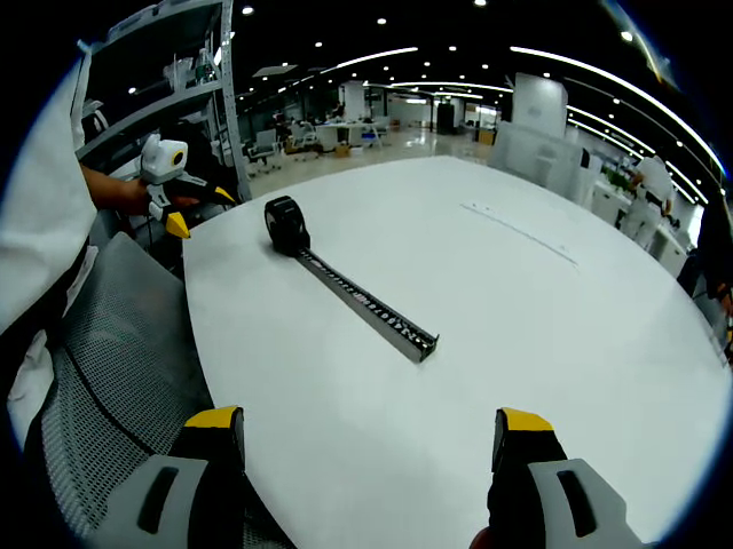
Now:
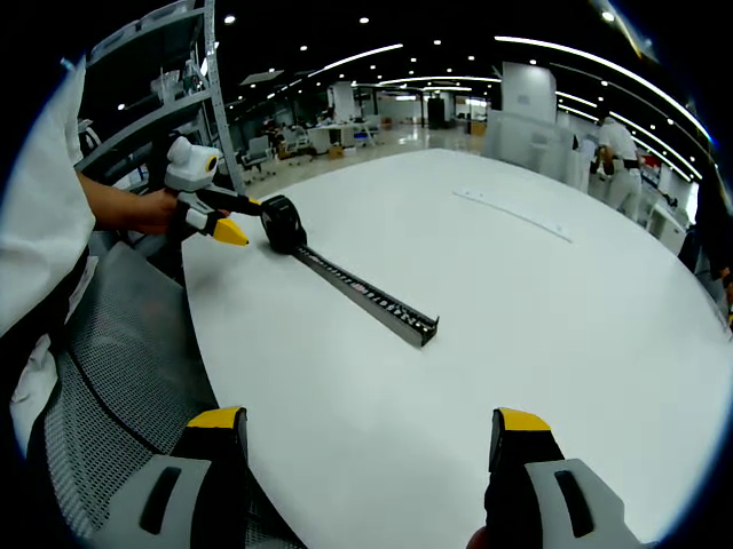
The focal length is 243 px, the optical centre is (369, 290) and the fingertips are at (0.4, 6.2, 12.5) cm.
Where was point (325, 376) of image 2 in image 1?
[323, 385]
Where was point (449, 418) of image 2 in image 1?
[443, 433]
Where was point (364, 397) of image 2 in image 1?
[361, 409]
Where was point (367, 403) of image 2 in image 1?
[363, 414]
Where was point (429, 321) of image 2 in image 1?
[429, 338]
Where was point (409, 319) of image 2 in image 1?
[409, 334]
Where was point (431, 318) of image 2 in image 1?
[431, 335]
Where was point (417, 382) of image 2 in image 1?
[414, 397]
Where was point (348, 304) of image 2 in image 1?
[349, 313]
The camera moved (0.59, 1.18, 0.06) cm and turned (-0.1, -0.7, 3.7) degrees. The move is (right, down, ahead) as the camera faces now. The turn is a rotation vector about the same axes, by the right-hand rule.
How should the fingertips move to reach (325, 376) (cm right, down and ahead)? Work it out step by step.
Same point in image 1: (323, 385)
Lens distortion: too large to triangulate
Estimated depth ~ 20.2 cm
Right of the camera ~ -3.9 cm
Down from the camera ~ 7.6 cm
Offset = (right, down, depth) - fingertips = (-3.9, 7.6, 20.2) - (0.4, 6.2, 12.5) = (-4.3, 1.4, 7.7) cm
Between the fingers? no
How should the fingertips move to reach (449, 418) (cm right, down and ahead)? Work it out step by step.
Same point in image 1: (443, 433)
Lens distortion: too large to triangulate
Estimated depth ~ 16.2 cm
Right of the camera ~ 6.1 cm
Down from the camera ~ 9.9 cm
Offset = (right, down, depth) - fingertips = (6.1, 9.9, 16.2) - (0.4, 6.2, 12.5) = (5.7, 3.7, 3.7) cm
Between the fingers? no
